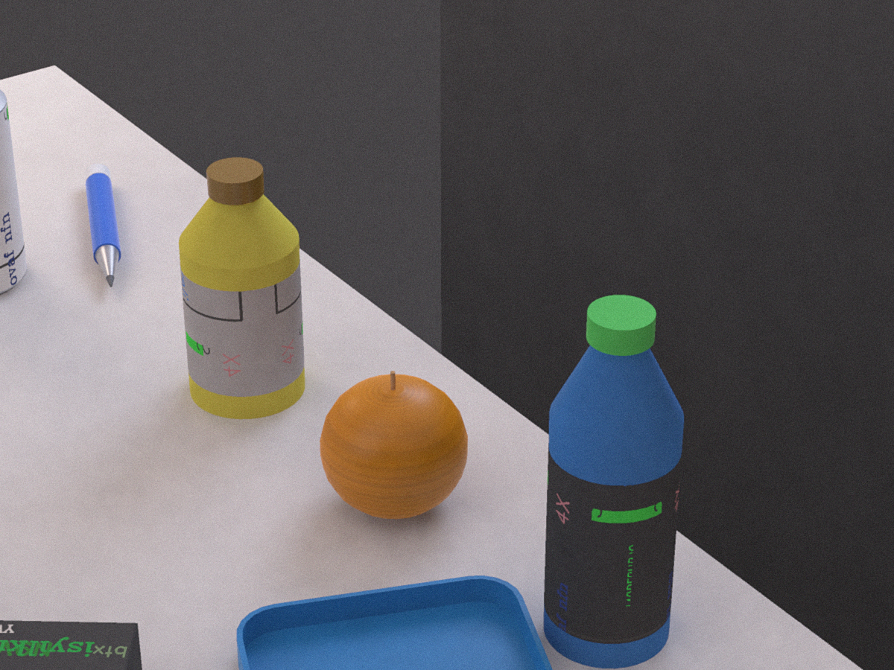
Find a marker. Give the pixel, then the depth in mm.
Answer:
(103, 219), 1342 mm

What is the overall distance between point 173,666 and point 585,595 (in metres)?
0.20

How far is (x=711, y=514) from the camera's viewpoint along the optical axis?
1694mm

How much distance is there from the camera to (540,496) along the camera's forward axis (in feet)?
3.67

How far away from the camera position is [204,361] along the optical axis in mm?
1170

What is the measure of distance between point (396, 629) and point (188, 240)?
0.835 ft

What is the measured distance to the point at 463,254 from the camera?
1.88m

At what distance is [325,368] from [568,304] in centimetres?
57.1

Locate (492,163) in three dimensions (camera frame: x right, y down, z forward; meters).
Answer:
(0.038, -0.144, 1.797)

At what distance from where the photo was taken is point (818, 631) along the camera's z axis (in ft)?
5.33

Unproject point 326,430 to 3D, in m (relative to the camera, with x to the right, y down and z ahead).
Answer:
(-0.061, 0.048, 1.084)

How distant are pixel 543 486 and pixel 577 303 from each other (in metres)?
0.64

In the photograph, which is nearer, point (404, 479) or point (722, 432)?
point (404, 479)

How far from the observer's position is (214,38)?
10.212ft

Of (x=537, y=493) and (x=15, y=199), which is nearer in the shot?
(x=537, y=493)

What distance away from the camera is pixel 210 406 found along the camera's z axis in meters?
1.18

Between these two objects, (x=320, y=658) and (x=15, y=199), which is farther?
(x=15, y=199)

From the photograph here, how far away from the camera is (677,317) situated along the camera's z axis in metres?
1.65
